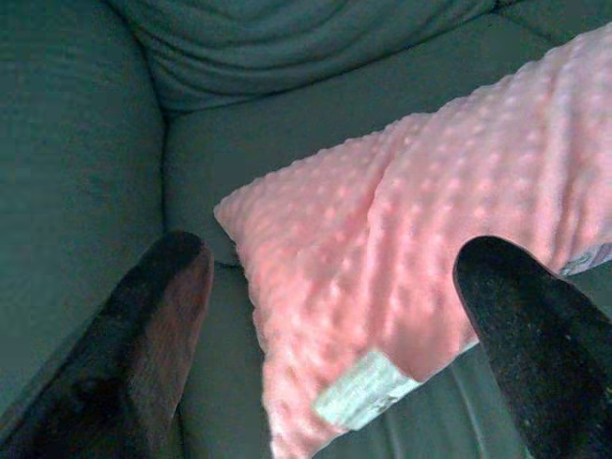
how far away is the spot at pixel (506, 377) from the camera in this shot
Reply in plain English.
Estimated at 3.2 inches.
Measure how far the spot at pixel (282, 292) and the spot at pixel (54, 75) are from each other. Reply in plain English.
Somewhere around 12.6 inches.
Is it the spot at pixel (54, 75) or the spot at pixel (287, 88) that's closer to the camera? Reply in plain English.
The spot at pixel (54, 75) is nearer the lens.
Please tell me the depth of the spot at pixel (282, 292) as seen from the camera. Reply in plain English.
About 10.1 inches from the camera.
Quick one: depth of the spot at pixel (357, 20)? Reply in plain English.
Close to 18.5 inches.
Hey, which is nearer the camera, the spot at pixel (406, 20) or the spot at pixel (115, 231)? Reply in plain English.
The spot at pixel (115, 231).
